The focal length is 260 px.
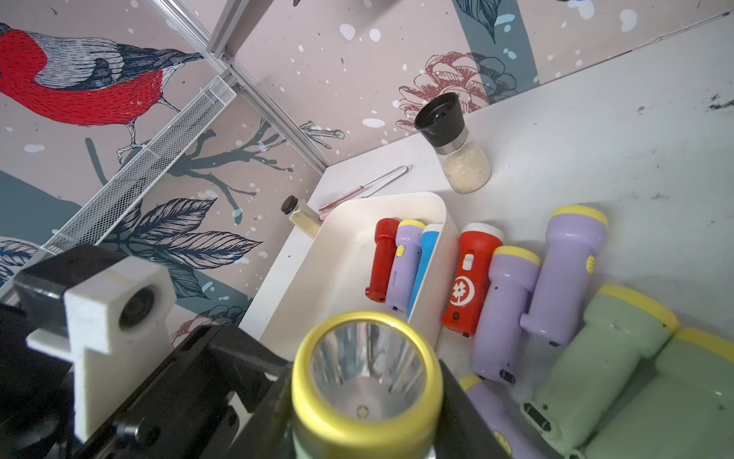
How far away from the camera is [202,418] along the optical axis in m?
0.17

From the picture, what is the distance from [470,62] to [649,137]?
0.31 metres

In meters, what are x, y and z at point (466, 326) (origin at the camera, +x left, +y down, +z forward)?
(-0.105, 0.096, 0.264)

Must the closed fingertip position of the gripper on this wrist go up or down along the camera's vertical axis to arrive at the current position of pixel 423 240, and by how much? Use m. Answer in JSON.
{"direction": "up", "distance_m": 0.034}

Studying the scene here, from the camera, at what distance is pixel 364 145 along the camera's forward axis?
76.1cm

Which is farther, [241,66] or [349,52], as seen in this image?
[241,66]

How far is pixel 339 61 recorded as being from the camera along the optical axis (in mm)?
594

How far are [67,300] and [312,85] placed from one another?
68.3cm

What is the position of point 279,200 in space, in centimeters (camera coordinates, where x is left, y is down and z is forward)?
(26.6, -7.6, 80.2)

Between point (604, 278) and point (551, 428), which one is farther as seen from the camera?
point (604, 278)

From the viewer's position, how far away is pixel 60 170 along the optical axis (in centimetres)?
49.6

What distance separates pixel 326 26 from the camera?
543 mm

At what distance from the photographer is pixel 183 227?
2.065ft

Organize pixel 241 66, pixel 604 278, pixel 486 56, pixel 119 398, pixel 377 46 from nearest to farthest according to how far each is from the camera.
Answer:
pixel 119 398 → pixel 604 278 → pixel 486 56 → pixel 377 46 → pixel 241 66

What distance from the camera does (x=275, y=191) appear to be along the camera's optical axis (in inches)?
31.25

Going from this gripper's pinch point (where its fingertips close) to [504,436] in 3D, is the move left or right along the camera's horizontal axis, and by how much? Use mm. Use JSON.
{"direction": "right", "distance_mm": 104}

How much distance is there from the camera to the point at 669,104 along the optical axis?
286mm

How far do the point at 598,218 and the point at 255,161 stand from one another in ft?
2.52

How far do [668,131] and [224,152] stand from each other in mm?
830

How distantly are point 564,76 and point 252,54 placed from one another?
0.70 meters

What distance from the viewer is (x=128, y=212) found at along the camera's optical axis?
519mm

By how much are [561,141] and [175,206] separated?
30.49 inches

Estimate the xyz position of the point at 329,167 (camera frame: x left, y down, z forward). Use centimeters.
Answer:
(11.4, -18.0, 83.9)

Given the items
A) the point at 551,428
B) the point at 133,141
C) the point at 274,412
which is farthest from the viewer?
the point at 133,141

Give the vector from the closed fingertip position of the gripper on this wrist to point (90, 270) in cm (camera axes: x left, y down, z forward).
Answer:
(12.4, -3.2, 2.0)

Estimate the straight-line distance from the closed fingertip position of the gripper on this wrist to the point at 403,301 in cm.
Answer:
24.1

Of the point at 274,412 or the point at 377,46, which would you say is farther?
the point at 377,46
